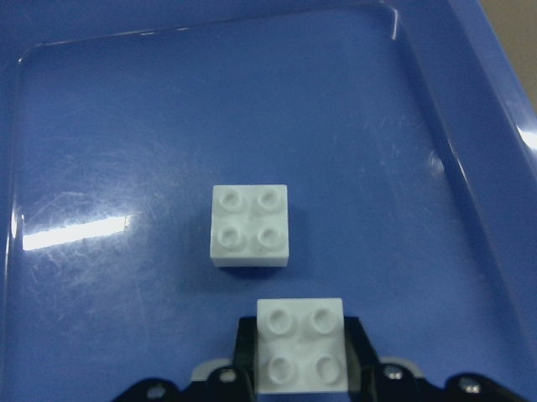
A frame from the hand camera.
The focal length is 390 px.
<question>Would the loose block near 250,224 make it through a 0.7 in-wide passage? Format: JSON</question>
<answer>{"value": false}</answer>
<question>ok so the held block near 301,356 and the loose block near 250,224, which one is further away from the camera in this shot
Format: JSON</question>
<answer>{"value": "loose block"}</answer>
